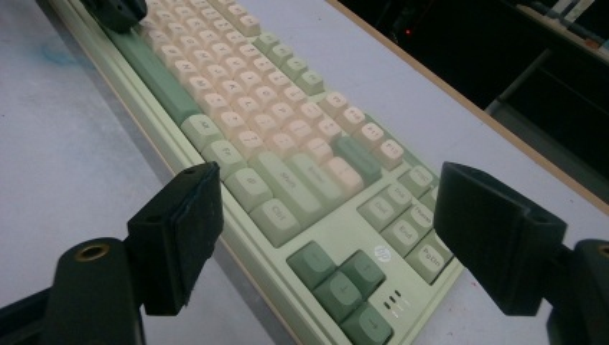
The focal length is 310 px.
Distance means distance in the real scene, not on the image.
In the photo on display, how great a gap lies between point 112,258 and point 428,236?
16.8 cm

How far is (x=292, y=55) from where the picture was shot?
26.0cm

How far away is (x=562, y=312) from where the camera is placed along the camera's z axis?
0.206 ft

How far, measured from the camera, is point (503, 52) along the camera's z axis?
1.451m

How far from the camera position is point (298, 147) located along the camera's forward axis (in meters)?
0.199

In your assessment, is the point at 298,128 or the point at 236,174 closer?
the point at 236,174

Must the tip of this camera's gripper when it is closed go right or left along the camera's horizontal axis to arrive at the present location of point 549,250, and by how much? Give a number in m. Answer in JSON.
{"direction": "right", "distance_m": 0.044}

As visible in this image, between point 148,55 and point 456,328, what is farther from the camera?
point 148,55

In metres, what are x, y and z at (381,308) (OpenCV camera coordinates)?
(0.038, 0.066, 0.151)

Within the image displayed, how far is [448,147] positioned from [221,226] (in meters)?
0.296

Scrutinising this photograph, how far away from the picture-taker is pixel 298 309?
13.9cm

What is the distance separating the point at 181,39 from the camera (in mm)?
231

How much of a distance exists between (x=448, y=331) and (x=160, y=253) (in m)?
0.183

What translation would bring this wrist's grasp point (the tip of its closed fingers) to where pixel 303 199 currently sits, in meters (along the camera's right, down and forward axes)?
(-0.009, 0.008, 0.058)

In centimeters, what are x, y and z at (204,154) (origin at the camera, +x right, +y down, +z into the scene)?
(-5.6, -1.0, 17.6)

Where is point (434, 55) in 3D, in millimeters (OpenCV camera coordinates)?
(740, -661, 1758)

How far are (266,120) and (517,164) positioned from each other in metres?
0.324

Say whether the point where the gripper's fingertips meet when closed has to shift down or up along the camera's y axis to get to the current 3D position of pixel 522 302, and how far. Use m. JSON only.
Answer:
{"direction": "down", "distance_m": 0.023}

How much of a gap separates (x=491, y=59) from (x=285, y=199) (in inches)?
67.41

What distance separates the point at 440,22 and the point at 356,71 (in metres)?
1.668

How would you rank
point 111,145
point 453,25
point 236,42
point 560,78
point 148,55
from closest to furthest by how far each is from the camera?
1. point 111,145
2. point 148,55
3. point 236,42
4. point 560,78
5. point 453,25

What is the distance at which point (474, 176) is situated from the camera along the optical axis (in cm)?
8.7

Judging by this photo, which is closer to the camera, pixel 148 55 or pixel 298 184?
pixel 298 184

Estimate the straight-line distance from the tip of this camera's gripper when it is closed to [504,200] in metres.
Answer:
0.055

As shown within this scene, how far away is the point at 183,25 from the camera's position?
0.251 metres

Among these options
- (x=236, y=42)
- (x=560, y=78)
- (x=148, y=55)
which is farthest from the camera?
(x=560, y=78)

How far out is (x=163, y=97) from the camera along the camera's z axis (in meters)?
0.192
